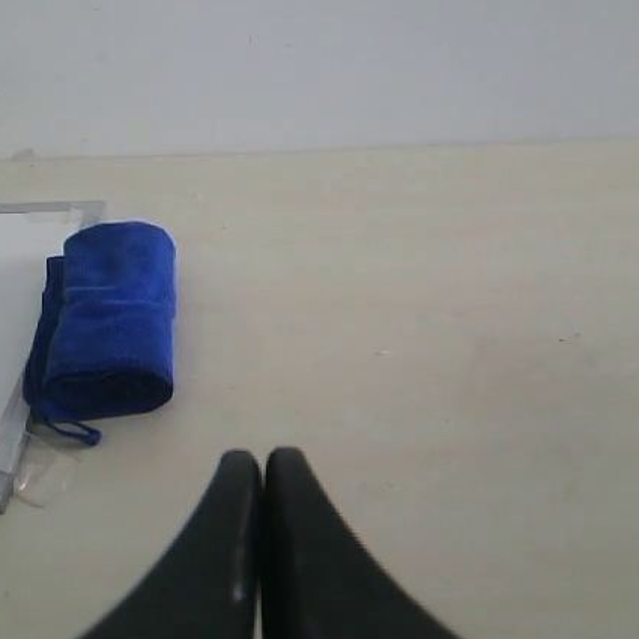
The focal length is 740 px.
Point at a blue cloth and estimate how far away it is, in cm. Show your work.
Position in the image: (109, 324)
Endpoints: (37, 330), (173, 336)
Apparent span = sqrt((173 - 37)^2 + (336 - 330)^2) = 136 px
Actual span ≈ 8.0 cm
Distance from the camera = focal length * actual span / apparent span = 740 * 8.0 / 136 = 43.5 cm
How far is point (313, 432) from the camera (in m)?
0.377
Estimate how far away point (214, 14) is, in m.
0.596
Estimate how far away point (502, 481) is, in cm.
34.6
